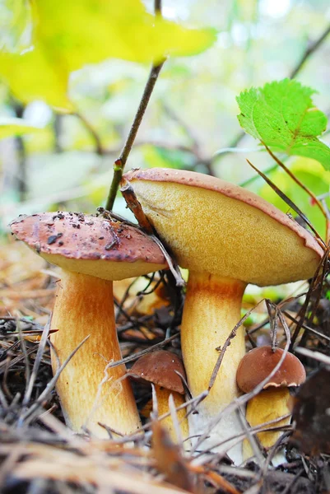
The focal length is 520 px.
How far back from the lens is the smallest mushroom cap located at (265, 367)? 19.8 cm
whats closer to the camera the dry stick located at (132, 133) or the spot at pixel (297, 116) the spot at pixel (297, 116)
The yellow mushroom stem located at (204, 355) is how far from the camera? 21.6 cm
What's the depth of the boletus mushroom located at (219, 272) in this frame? 21.9 cm
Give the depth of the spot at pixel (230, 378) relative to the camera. 21.3 cm
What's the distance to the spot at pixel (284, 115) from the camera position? 19.2 cm
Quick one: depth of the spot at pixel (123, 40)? 12.4 cm
